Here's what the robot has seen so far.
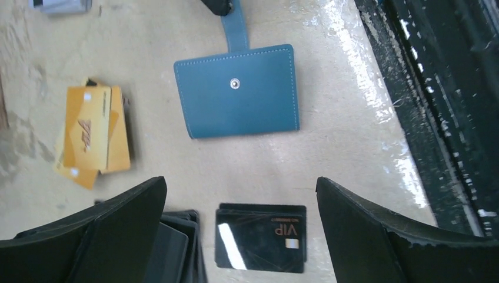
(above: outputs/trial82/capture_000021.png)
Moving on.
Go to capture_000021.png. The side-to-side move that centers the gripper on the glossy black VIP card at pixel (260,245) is 1.5 cm to the right.
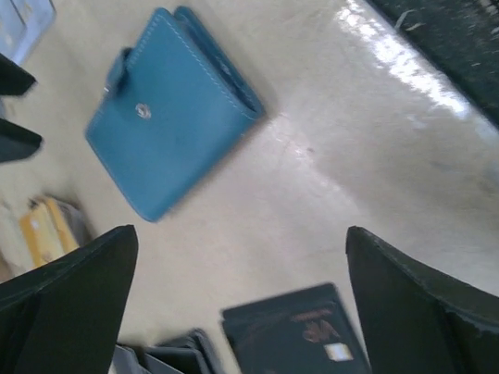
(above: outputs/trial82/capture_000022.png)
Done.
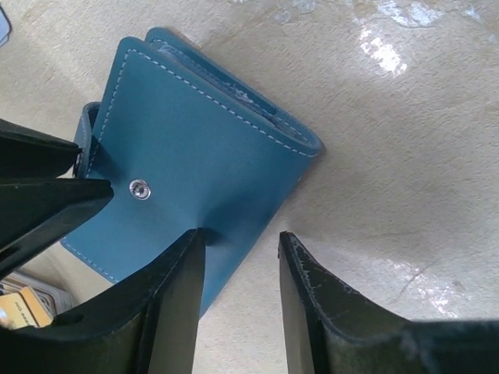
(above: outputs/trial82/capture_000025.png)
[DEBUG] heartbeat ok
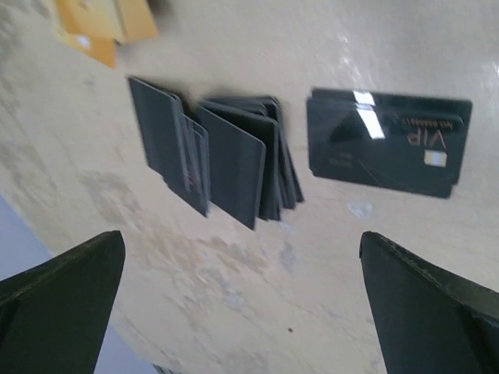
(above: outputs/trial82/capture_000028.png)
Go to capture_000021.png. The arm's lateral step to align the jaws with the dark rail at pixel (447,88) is 17.2 cm to the right.
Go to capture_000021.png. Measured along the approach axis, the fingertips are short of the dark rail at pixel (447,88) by 9.5 cm.
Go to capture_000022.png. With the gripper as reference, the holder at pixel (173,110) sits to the left.
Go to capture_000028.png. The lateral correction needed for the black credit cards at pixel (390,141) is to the right.
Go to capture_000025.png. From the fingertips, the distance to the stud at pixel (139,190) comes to 4.3 cm.
